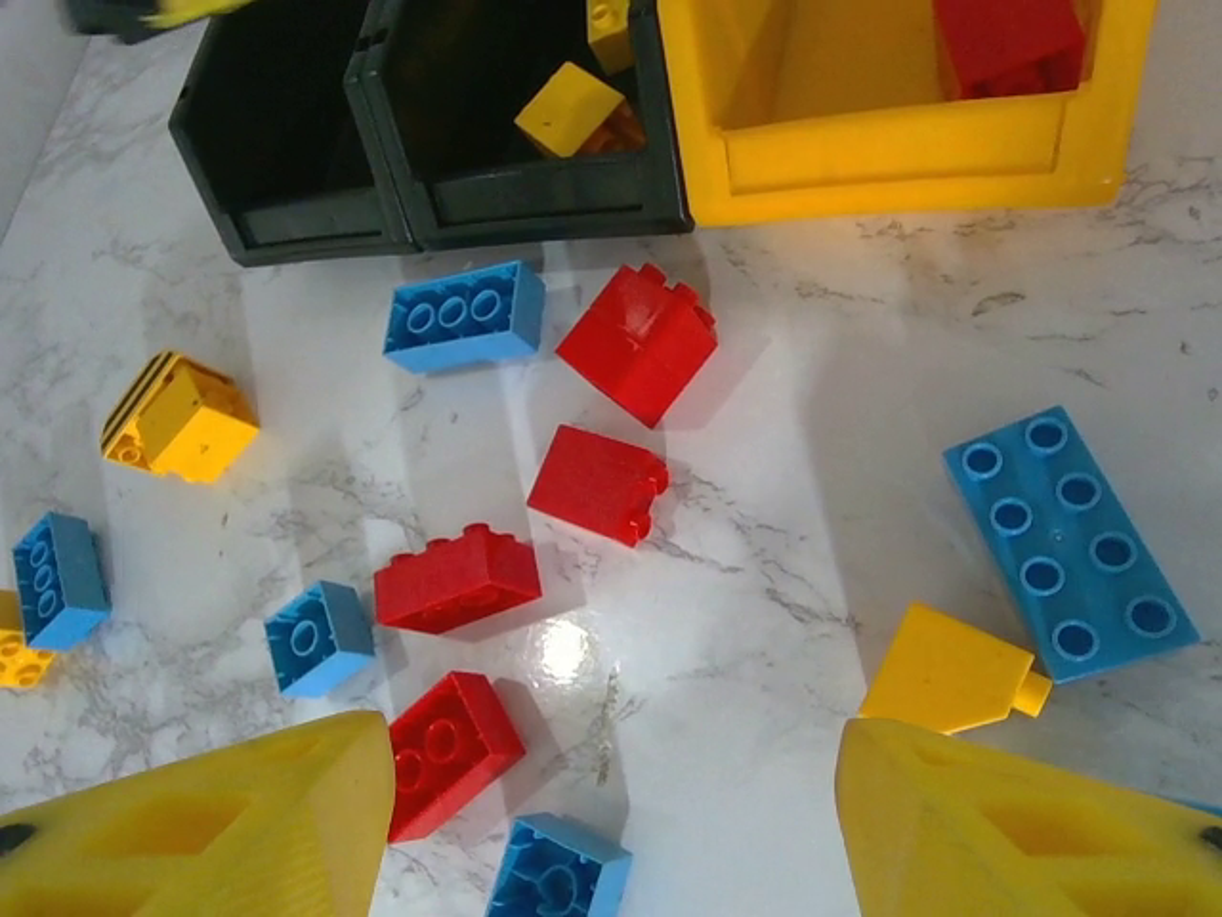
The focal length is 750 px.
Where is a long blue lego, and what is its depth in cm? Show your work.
Location: (1070, 541)
Opposite edges: (1011, 425), (1127, 663)
Apparent size = √((1127 - 1011)² + (663 - 425)²) = 265 px
Real size ≈ 6.2 cm
Distance from the camera = focal length · real size / apparent size = 750 · 6.2 / 265 = 17.5 cm
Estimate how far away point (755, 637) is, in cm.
22.8
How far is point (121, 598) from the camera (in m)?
0.372
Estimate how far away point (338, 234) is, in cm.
32.8
